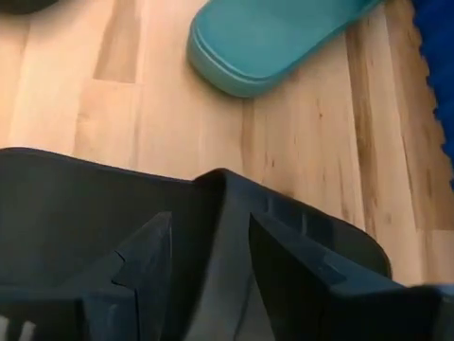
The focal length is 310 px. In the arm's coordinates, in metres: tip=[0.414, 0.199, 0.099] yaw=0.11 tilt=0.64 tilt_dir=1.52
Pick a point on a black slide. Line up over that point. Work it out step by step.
Black slide: pixel (43, 209)
Where the gripper would land: (189, 236)
Offset right in the picture ≈ -0.086 m
Offset up in the picture ≈ 0.016 m
Picture right, in the arm's axes = (cos(yaw), sin(yaw)) = (cos(0.11), sin(0.11)) = (0.994, 0.110)
Picture up, in the arm's axes = (-sin(yaw), cos(yaw)) = (-0.110, 0.994)
Move = offset right × picture right + offset up × picture up = -0.086 × (0.994, 0.110) + 0.016 × (-0.110, 0.994) = (-0.087, 0.006) m
New position = tip + move = (0.414, 0.199) + (-0.087, 0.006) = (0.327, 0.205) m
Length of the move = √((-0.087)² + 0.006²) = 0.087 m
Lined up already (within 0.02 m)? 0.087 ≥ 0.02, so no
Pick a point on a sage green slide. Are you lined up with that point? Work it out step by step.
Sage green slide: pixel (253, 37)
Where the gripper would land: (189, 236)
Offset right in the picture ≈ 0.048 m
Offset up in the picture ≈ 0.142 m
Picture right, in the arm's axes = (cos(yaw), sin(yaw)) = (cos(0.11), sin(0.11)) = (0.994, 0.110)
Picture up, in the arm's axes = (-sin(yaw), cos(yaw)) = (-0.110, 0.994)
Move = offset right × picture right + offset up × picture up = 0.048 × (0.994, 0.110) + 0.142 × (-0.110, 0.994) = (0.032, 0.146) m
New position = tip + move = (0.414, 0.199) + (0.032, 0.146) = (0.446, 0.345) m
Length of the move = √(0.032² + 0.146²) = 0.149 m
Lined up (within 0.02 m)? 0.149 ≥ 0.02, so no
